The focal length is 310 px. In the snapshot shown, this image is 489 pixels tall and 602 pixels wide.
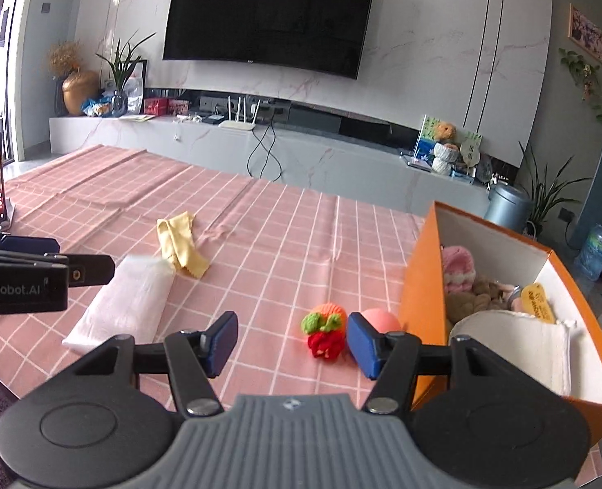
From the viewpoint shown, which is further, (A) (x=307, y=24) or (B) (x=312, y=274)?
(A) (x=307, y=24)

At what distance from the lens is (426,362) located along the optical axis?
89 mm

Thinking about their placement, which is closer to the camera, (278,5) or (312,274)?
(312,274)

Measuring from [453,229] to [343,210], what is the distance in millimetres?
247

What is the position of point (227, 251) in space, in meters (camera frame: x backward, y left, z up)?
(-0.411, 0.100, -0.010)

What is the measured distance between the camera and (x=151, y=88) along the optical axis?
5.708 feet

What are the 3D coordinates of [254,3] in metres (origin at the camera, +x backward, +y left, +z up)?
(-1.313, 0.257, 1.359)

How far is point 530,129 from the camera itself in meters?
1.443

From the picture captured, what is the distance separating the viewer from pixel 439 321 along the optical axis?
7.26 inches

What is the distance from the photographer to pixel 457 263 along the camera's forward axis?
1.082 ft

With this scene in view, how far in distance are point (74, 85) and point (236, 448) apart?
2468 mm

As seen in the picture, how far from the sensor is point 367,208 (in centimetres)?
62.9

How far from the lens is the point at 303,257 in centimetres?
42.9

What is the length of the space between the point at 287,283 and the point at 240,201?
0.778 ft

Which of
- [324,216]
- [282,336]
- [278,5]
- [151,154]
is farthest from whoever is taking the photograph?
[278,5]

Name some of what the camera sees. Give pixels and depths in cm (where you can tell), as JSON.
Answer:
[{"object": "orange box", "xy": [423, 297]}, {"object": "squashy knitted toy", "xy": [325, 330], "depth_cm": 26.9}]

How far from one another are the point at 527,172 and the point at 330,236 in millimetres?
1870

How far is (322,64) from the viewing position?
145.8 cm
